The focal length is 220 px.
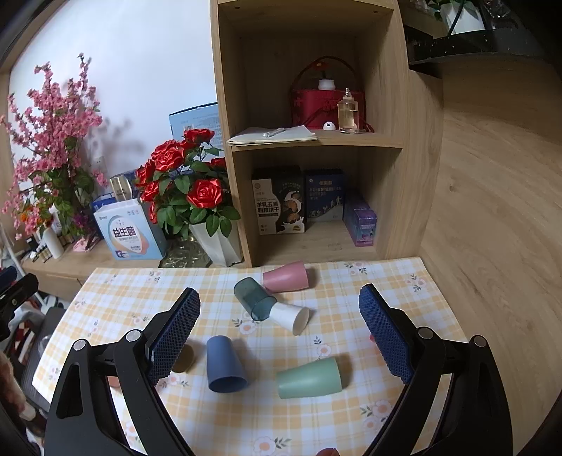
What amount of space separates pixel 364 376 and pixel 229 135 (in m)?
0.57

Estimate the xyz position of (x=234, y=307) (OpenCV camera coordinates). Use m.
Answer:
(-0.107, 0.183, 0.509)

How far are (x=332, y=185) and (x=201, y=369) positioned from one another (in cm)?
72.2

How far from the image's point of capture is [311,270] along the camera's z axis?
1.973ft

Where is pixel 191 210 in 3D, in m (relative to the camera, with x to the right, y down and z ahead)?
(-0.211, -0.055, 0.500)

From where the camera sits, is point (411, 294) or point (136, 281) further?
point (136, 281)

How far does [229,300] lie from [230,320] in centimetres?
6.2

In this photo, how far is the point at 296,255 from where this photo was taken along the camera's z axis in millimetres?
705

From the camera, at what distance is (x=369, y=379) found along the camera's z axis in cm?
31.4

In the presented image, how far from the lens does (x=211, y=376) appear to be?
0.29 meters

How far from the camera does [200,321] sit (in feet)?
1.55

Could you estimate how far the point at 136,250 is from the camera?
717 mm

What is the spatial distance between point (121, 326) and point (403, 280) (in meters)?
0.79

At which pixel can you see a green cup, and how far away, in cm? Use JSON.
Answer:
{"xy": [310, 378], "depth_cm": 28.9}

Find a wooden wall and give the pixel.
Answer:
(492, 210)

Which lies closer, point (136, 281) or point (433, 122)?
point (433, 122)

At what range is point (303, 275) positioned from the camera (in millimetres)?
508

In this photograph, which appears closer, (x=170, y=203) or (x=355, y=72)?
(x=170, y=203)

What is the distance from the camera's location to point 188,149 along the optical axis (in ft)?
1.47
